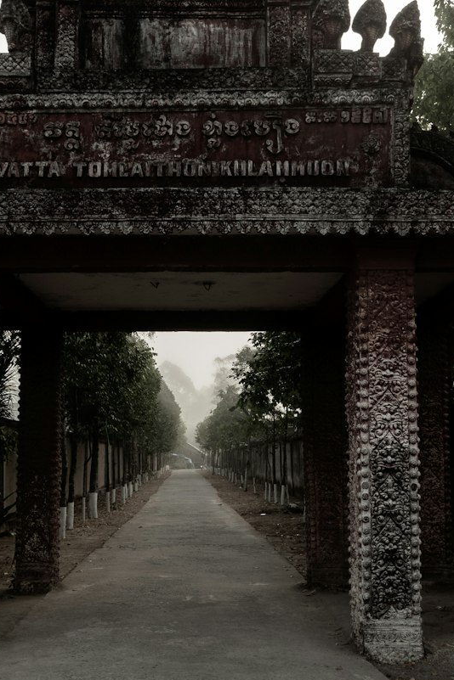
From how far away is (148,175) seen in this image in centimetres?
785

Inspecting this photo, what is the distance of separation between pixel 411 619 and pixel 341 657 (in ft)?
2.47

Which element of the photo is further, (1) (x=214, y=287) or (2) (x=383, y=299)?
(1) (x=214, y=287)

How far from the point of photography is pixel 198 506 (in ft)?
95.4

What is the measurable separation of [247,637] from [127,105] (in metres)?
5.65

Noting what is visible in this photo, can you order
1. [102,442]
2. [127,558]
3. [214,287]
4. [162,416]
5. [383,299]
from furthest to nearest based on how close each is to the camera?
[162,416], [102,442], [127,558], [214,287], [383,299]

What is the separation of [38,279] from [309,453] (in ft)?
15.5

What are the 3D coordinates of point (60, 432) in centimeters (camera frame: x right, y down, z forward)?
(-245, 137, 1138)

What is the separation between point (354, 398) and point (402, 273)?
1.30 meters

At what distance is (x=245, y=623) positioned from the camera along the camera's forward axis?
8.91 meters

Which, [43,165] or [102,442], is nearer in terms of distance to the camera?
[43,165]

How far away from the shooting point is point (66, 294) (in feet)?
33.3

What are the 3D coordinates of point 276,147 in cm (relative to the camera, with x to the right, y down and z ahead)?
(48, -189, 795)

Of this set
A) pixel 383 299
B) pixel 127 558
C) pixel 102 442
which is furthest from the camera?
pixel 102 442

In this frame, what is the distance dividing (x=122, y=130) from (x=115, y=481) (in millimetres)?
25649

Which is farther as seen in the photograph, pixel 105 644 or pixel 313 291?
pixel 313 291

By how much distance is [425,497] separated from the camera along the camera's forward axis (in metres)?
11.8

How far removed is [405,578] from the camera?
7.41m

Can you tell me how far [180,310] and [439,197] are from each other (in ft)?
15.3

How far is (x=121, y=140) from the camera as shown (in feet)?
26.0

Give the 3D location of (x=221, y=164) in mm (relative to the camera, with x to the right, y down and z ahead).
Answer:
(-64, -1723, 7897)

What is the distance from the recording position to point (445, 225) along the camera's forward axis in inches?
297

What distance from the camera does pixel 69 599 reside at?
10314mm
